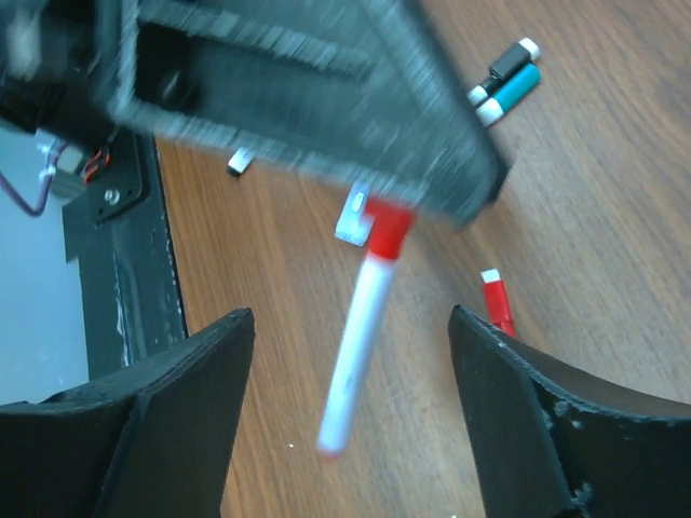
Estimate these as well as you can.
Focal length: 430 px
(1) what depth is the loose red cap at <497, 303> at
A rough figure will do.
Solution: 237 mm.
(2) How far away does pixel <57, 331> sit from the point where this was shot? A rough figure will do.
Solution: 399 mm.
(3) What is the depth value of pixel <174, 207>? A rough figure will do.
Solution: 377 mm.
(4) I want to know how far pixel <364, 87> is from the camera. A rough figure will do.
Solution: 85 mm.
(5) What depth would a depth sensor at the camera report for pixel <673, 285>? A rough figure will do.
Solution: 214 mm.
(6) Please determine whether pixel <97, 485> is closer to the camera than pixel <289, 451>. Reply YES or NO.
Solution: YES.
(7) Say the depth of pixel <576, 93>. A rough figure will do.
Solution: 254 mm.
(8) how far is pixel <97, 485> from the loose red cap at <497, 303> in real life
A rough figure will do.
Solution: 211 mm.
